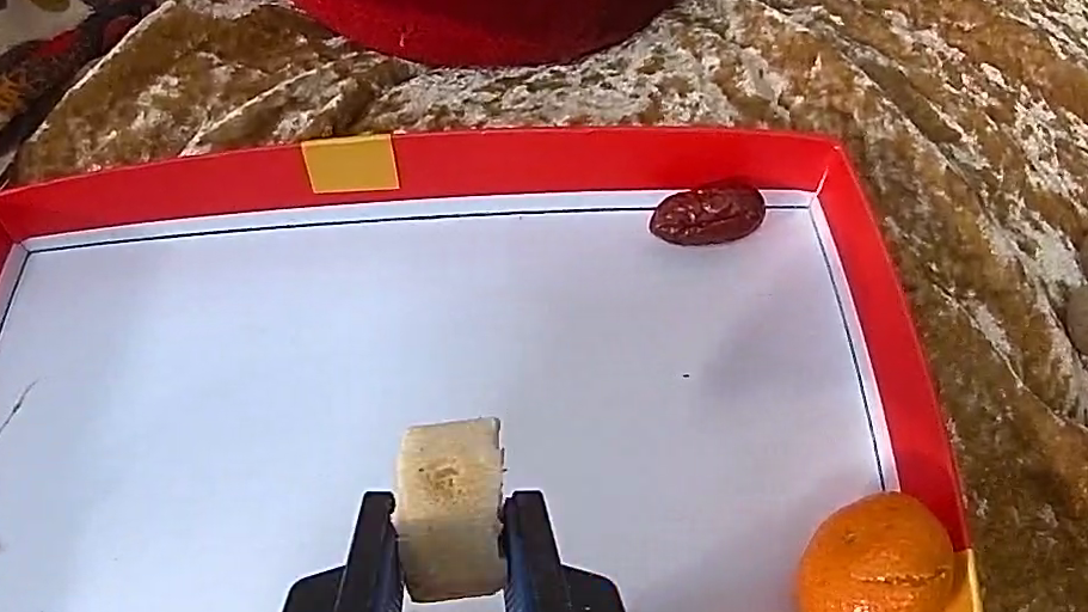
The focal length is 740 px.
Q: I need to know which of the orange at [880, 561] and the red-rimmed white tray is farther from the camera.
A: Between the orange at [880, 561] and the red-rimmed white tray, the object deeper in the scene is the red-rimmed white tray.
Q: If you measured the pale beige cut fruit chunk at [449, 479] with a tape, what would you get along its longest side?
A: The estimated length of the pale beige cut fruit chunk at [449, 479] is 2.8 cm.
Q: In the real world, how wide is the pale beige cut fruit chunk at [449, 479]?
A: The breadth of the pale beige cut fruit chunk at [449, 479] is about 1.6 cm.
